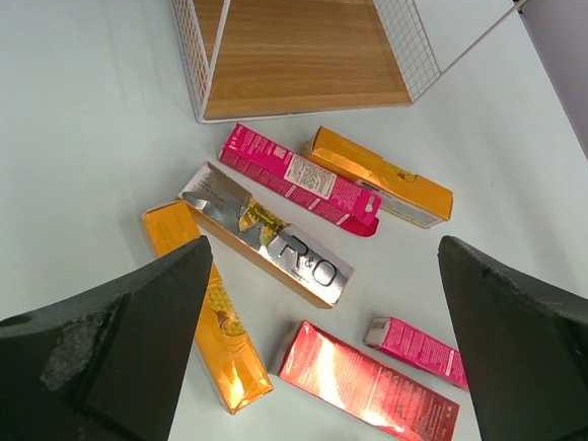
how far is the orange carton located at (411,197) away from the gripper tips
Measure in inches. About 13.0 inches from the orange carton located at (411,197).
